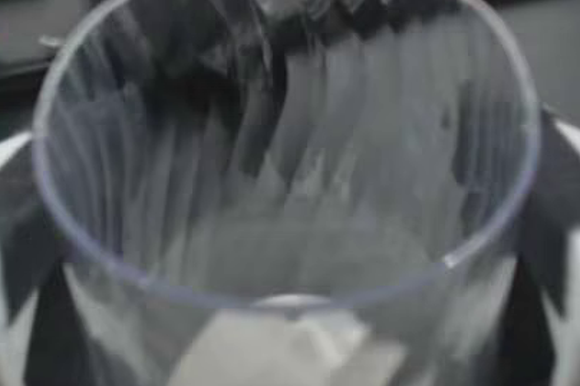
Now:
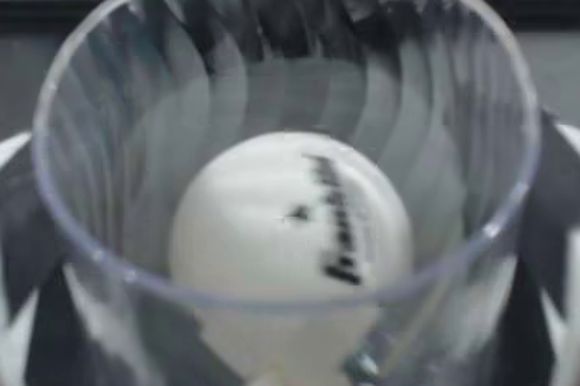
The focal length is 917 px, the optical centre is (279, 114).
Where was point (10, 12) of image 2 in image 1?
out of view
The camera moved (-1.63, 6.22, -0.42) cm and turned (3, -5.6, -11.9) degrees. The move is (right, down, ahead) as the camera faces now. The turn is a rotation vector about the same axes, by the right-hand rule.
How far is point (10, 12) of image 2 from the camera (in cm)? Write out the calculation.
Match in image 1: out of view, so can't triangulate
Depth by eye ≈ 71.6 cm
